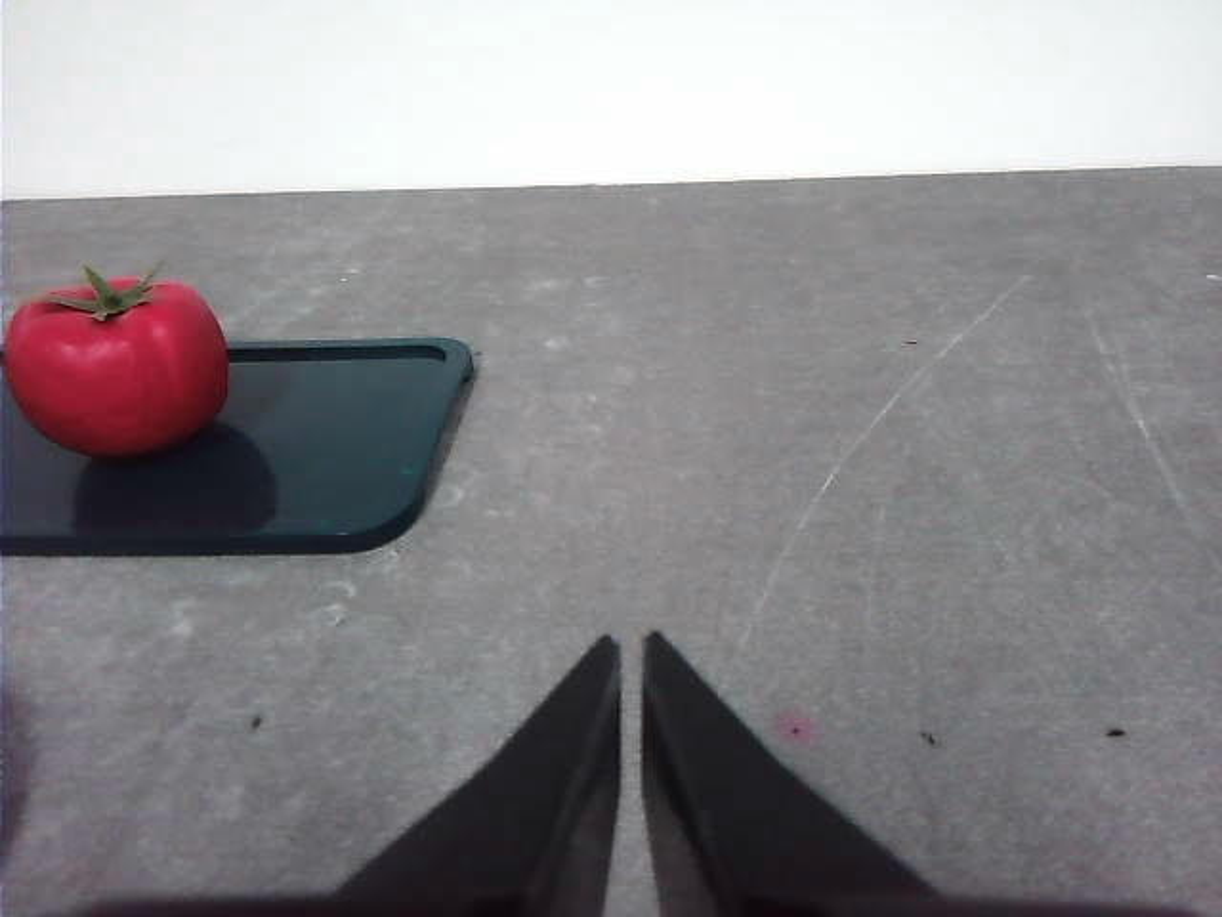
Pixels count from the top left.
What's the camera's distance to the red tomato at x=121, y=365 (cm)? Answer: 33.5 cm
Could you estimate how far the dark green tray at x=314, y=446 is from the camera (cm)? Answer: 37.3 cm
